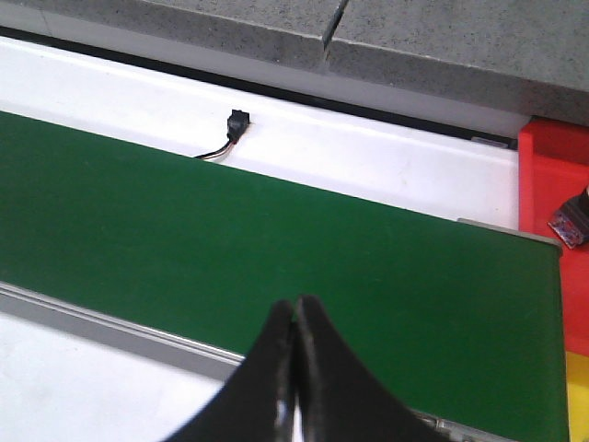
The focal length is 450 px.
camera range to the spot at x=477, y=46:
17.8 inches.
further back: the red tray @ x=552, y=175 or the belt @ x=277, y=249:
The red tray.
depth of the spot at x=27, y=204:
14.0 inches.
